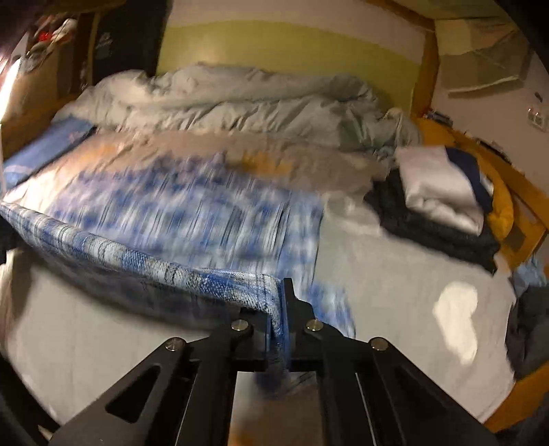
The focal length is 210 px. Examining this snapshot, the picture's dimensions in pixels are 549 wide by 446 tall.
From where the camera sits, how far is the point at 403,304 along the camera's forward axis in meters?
0.214

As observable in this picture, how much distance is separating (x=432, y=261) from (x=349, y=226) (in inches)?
6.30

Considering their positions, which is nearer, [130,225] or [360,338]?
[360,338]

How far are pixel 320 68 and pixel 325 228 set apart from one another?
37.71 inches

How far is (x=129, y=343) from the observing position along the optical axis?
0.146m

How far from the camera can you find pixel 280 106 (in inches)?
25.52

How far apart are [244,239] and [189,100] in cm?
64.3

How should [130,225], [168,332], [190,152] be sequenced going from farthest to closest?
1. [190,152]
2. [130,225]
3. [168,332]

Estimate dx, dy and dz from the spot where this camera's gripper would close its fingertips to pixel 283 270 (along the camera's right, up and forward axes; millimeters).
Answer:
(12, -10, 108)

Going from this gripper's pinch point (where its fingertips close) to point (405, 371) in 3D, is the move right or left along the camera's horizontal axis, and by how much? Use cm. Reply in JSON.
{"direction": "right", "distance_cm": 4.2}

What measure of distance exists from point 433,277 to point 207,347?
32.4 centimetres

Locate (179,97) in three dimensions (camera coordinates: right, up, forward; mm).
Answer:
(-334, 475, 602)

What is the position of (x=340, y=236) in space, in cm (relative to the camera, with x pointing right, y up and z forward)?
(10.2, -1.1, 30.6)

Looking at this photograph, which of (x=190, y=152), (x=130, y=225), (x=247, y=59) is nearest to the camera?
(x=130, y=225)

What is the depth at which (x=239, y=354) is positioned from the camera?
6.6cm

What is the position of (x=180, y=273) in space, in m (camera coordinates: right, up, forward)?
(-0.051, -0.025, 0.108)

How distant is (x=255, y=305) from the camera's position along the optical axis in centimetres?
9.9

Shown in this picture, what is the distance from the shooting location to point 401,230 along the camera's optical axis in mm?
310

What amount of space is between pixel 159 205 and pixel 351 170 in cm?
47.9

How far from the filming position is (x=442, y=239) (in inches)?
11.25

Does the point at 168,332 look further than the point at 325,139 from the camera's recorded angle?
No

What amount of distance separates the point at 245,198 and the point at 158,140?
50.9 centimetres

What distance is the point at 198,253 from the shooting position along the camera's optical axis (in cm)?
24.4

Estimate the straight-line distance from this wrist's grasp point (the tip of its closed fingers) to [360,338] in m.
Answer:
0.128

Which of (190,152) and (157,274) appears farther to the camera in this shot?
(190,152)

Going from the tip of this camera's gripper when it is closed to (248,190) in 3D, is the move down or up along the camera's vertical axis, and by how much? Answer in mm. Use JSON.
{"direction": "up", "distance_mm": 102}

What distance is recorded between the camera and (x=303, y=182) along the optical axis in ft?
1.430
